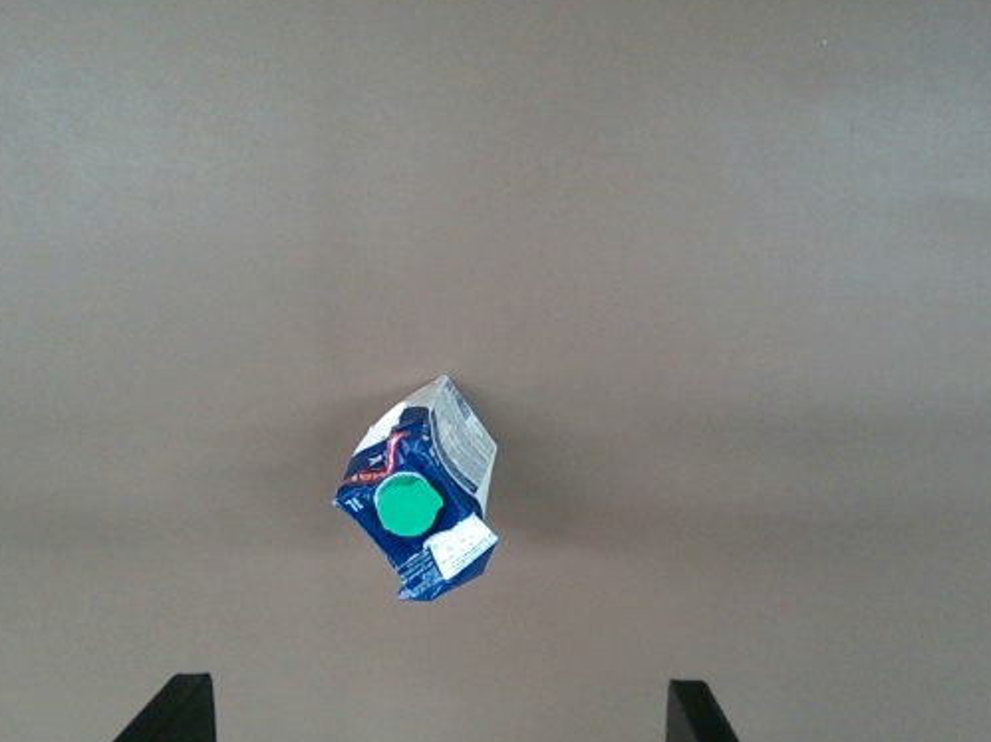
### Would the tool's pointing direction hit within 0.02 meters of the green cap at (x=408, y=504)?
nope

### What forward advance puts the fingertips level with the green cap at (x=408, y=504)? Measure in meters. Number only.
0.235

